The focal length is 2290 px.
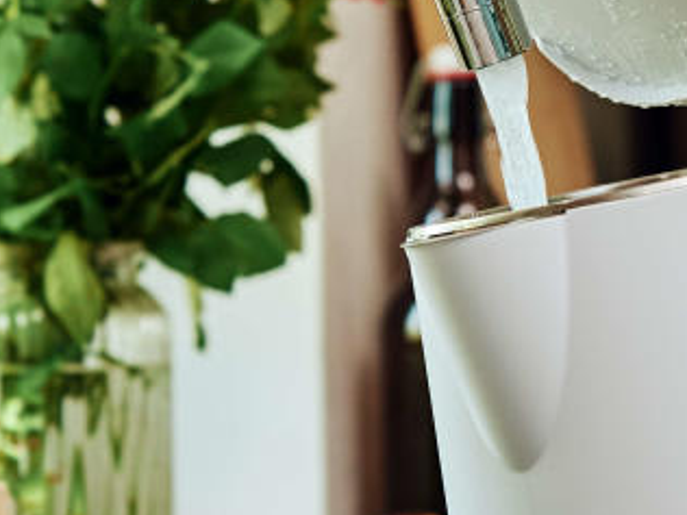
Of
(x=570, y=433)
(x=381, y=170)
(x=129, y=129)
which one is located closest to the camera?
(x=570, y=433)

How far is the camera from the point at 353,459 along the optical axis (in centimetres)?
140

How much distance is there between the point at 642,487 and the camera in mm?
589

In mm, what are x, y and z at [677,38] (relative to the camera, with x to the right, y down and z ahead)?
(110, -73, 751)

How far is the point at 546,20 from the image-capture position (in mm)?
769

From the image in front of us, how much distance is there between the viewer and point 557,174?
5.19 ft

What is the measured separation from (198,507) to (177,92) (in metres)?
0.37

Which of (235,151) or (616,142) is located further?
(616,142)

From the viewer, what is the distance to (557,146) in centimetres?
160

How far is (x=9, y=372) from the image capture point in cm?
111

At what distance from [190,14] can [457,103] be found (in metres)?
0.31

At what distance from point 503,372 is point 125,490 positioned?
22.2 inches

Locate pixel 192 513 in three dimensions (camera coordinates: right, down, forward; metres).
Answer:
(-0.09, 0.15, 1.39)

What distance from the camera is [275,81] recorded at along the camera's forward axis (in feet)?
3.66

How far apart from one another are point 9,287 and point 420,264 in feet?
1.77

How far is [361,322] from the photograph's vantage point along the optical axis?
55.7 inches

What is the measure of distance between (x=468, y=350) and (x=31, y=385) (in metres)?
0.54

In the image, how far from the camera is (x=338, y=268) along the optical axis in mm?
1383

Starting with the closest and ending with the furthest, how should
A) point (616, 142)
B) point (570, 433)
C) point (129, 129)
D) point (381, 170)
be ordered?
point (570, 433) → point (129, 129) → point (381, 170) → point (616, 142)

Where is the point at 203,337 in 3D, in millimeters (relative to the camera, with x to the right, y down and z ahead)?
(-71, 41, 1177)

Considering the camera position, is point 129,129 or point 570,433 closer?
point 570,433

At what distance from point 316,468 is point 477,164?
22cm
